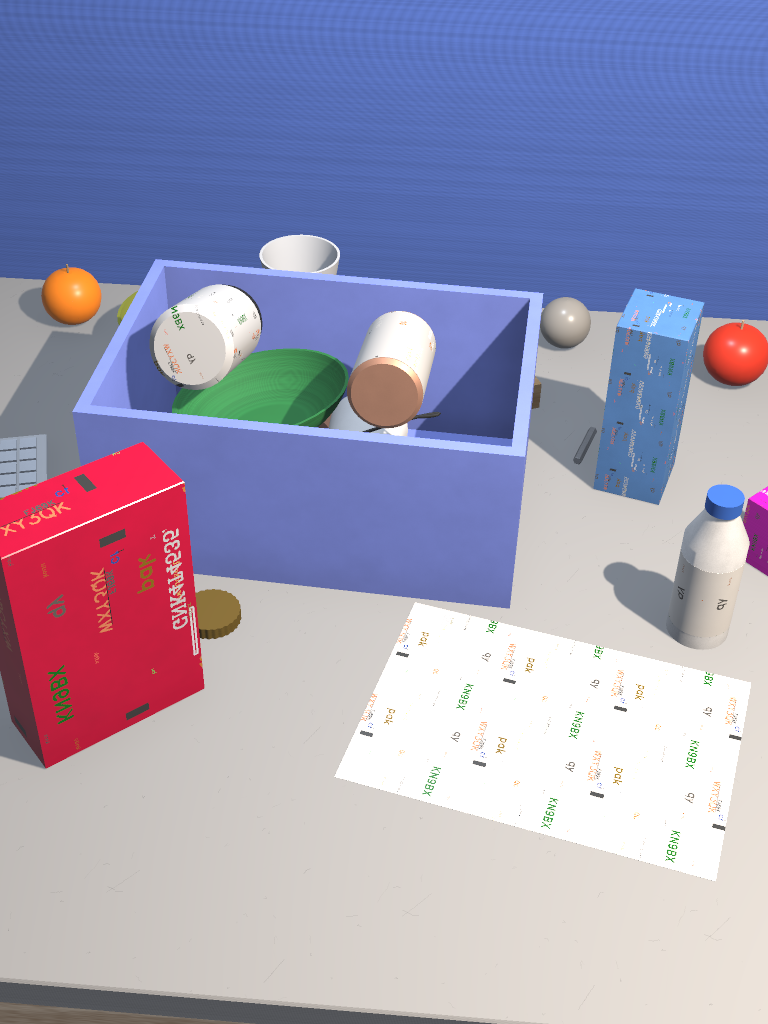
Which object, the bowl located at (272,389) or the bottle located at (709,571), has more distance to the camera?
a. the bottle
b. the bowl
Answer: b.
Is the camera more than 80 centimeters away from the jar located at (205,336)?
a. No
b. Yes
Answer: b.
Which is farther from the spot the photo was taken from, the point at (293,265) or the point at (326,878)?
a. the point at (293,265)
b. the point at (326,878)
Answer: a.
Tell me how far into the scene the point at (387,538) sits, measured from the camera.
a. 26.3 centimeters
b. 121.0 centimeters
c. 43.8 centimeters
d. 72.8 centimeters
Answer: b.
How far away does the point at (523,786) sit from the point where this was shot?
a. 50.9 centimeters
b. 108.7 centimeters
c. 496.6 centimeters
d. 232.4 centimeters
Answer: b.
